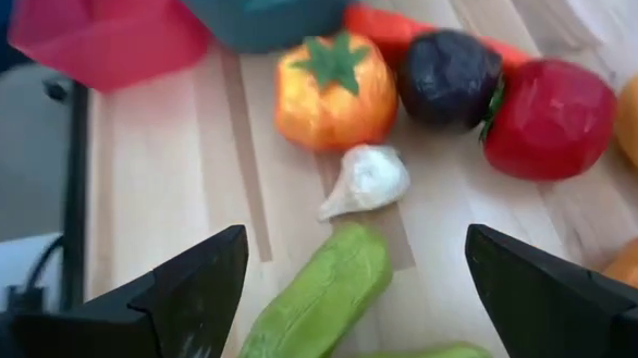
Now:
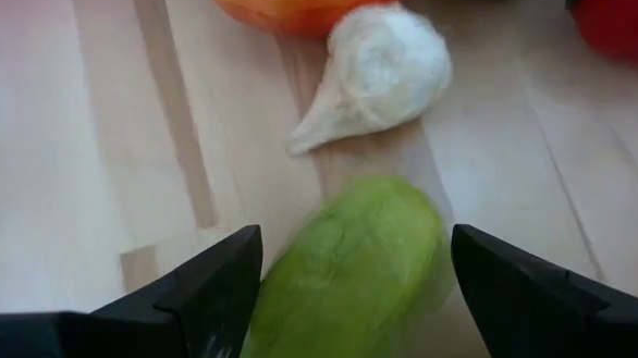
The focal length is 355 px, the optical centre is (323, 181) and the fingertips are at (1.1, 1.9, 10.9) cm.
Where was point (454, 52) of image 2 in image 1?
[414, 169]
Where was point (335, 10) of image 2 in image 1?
[346, 145]
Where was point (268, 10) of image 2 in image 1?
[309, 143]
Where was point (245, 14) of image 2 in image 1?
[298, 144]
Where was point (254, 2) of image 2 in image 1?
[302, 138]
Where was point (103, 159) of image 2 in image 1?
[208, 217]
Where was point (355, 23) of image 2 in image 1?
[354, 154]
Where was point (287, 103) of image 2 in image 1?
[319, 192]
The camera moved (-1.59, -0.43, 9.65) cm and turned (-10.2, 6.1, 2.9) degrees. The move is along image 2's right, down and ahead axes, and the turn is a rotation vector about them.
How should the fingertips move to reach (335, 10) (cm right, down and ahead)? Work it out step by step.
Match in image 1: (346, 145)
Lens distortion: small
Corrected for the turn = (346, 145) rotated by (10.2, -6.1, -2.9) degrees = (305, 79)
Disparity in y = 79 - 10 = 69 px
Pixels from centre = 79 - 181 = -102 px
Depth = (focal length × move down - pixels from centre × move ahead) / disparity = (355 × (-0.43) - (-102) × 9.65) / 69 = (-152.65 - (-984.3)) / 69 = 831.65 / 69 = 12.1 cm
Right of the camera = (x - centre x) × depth / focal length = (335 - 323) × 12.1 / 355 = 0.4 cm
Down from the camera = (y - centre y) × depth / focal length = (10 - 181) × 12.1 / 355 = -5.8 cm
Offset = (right, down, depth) - fingertips = (0.4, -5.8, 12.1) - (1.1, 1.9, 10.9) = (-0.7, -7.7, 1.2) cm
Between the fingers? no
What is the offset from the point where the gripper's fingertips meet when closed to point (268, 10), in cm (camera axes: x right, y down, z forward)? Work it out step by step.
Match in image 1: (309, 143)
Lens distortion: small
Corrected for the turn = (309, 143) rotated by (10.2, -6.1, -2.9) degrees = (266, 78)
Disparity in y = 78 - 10 = 68 px
Pixels from centre = 78 - 181 = -103 px
Depth = (focal length × move down - pixels from centre × move ahead) / disparity = (355 × (-0.43) - (-103) × 9.65) / 68 = (-152.65 - (-993.95)) / 68 = 841.3 / 68 = 12.4 cm
Right of the camera = (x - centre x) × depth / focal length = (268 - 323) × 12.4 / 355 = -1.9 cm
Down from the camera = (y - centre y) × depth / focal length = (10 - 181) × 12.4 / 355 = -6.0 cm
Offset = (right, down, depth) - fingertips = (-1.9, -6.0, 12.4) - (1.1, 1.9, 10.9) = (-3.0, -7.9, 1.5) cm
Between the fingers? no
